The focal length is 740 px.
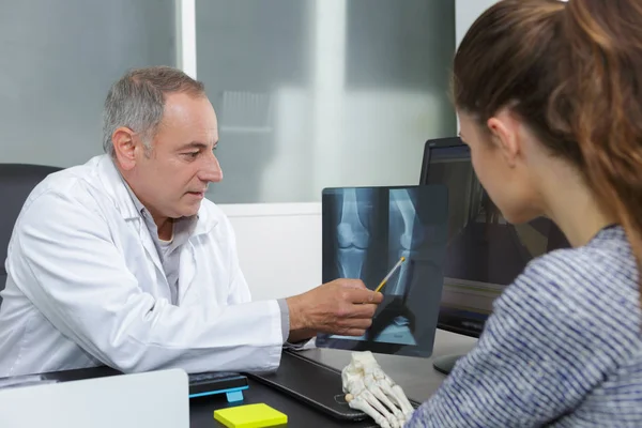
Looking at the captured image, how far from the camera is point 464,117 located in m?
0.76

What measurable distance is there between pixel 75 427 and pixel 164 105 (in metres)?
0.88

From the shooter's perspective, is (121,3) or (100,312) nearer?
(100,312)

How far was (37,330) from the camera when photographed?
4.75ft

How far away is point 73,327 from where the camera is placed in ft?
4.27

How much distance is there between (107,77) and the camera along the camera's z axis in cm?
253

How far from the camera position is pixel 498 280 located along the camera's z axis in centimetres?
130

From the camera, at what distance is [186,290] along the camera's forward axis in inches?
62.0

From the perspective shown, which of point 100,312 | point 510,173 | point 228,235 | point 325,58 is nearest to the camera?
point 510,173

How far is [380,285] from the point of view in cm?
126

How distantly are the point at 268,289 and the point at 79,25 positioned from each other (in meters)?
1.16

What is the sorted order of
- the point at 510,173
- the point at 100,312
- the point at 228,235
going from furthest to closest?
1. the point at 228,235
2. the point at 100,312
3. the point at 510,173

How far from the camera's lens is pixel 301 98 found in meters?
2.90

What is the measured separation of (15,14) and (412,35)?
5.24 feet

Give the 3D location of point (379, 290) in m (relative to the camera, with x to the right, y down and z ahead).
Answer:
(0.10, 0.13, 1.26)

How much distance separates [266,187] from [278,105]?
324 mm

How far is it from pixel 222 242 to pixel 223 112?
1074 mm

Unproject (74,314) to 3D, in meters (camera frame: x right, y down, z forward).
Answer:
(-0.43, 0.17, 1.27)

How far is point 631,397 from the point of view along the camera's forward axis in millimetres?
579

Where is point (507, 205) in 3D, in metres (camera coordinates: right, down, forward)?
(0.19, -0.01, 0.77)

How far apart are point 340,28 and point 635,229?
2508mm

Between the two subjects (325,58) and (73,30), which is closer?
(73,30)

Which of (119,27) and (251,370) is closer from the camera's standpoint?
(251,370)
